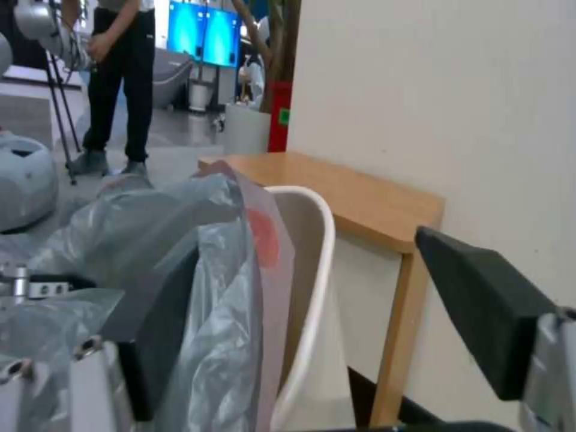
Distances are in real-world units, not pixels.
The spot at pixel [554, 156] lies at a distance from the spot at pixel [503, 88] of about 0.132 m.
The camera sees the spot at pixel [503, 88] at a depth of 0.566 m.
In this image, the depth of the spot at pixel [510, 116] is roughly 0.567 m.
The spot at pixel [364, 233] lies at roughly 0.390 m from the camera.
